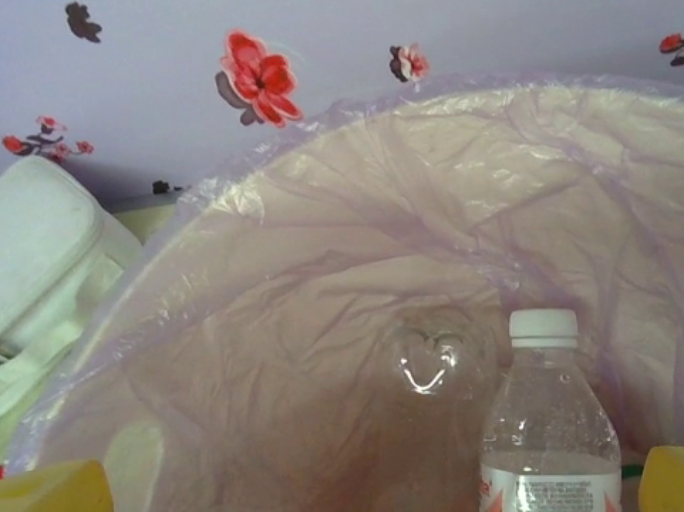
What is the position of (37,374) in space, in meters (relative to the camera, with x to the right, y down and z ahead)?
(-0.320, 0.125, 0.590)

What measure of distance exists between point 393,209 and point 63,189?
526mm

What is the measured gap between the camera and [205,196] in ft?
0.683

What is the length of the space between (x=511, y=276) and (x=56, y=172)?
1.912 feet

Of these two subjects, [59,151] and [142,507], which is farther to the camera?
[59,151]

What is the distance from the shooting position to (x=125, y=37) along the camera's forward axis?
0.555m

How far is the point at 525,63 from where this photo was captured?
1.726 ft

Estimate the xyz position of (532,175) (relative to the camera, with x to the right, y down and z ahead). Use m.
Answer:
(0.071, -0.030, 0.204)

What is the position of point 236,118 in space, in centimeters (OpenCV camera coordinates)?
(-11.7, -15.3, 62.6)

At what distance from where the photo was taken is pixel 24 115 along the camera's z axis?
2.155 ft

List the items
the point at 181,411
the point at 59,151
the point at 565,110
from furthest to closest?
the point at 59,151 > the point at 181,411 > the point at 565,110

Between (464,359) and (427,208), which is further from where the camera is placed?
(464,359)

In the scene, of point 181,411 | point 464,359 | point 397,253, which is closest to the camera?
point 181,411

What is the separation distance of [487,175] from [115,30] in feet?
1.565

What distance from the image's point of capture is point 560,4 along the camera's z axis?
475 mm

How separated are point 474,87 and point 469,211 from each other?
0.052 metres

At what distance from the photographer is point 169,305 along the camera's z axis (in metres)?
0.205

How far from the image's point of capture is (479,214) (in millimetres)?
223

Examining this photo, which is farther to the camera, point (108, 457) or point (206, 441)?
point (206, 441)

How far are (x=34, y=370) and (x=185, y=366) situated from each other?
45.6 cm

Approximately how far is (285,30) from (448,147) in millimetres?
381

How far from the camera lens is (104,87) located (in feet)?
1.999

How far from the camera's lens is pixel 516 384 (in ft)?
0.877
